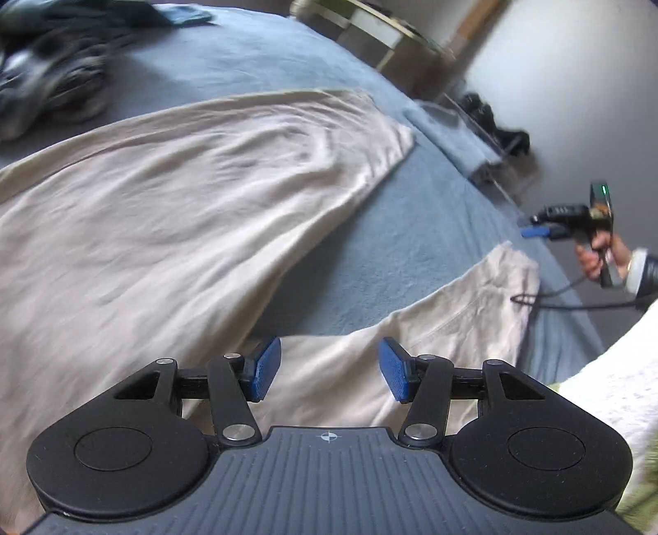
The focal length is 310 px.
Q1. Looking at this photo, what's the depth of the blue bedspread seen at [411, 231]? Use a full sentence.
A1. Judging by eye, the blue bedspread seen at [411, 231] is 370 mm from the camera.

Q2. In the actual world, the beige trousers seen at [165, 214] are how far from the blue bedspread seen at [411, 231]? Use a full sentence.
A2. The straight-line distance between the beige trousers seen at [165, 214] and the blue bedspread seen at [411, 231] is 278 mm.

Q3. Let me know the depth of the spot at [82, 261]. Use a full sentence.
A3. Looking through the camera, the spot at [82, 261] is about 156 mm away.

